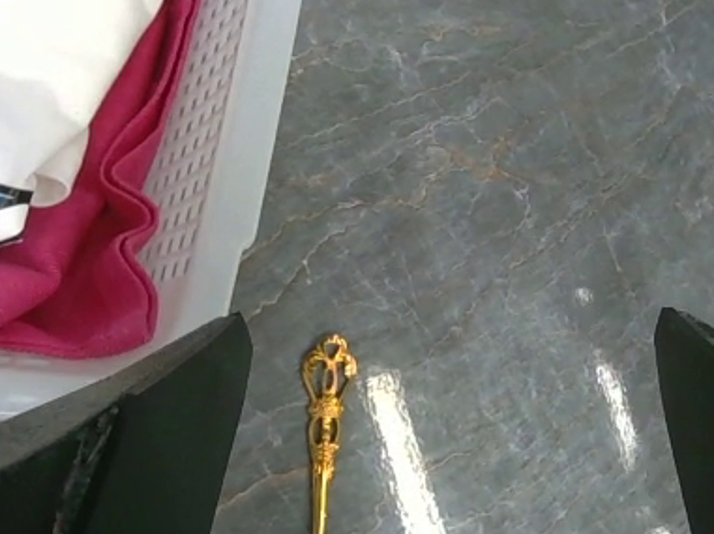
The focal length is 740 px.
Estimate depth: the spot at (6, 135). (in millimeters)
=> Roughly 255 millimeters.
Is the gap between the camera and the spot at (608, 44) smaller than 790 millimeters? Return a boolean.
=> True
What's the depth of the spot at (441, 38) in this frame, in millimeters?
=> Roughly 403 millimeters.
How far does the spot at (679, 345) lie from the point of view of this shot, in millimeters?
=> Roughly 127 millimeters.
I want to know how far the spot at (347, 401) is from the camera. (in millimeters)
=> Roughly 359 millimeters.
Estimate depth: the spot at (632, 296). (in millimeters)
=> Roughly 413 millimeters.
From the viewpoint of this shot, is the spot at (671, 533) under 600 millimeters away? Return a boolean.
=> True
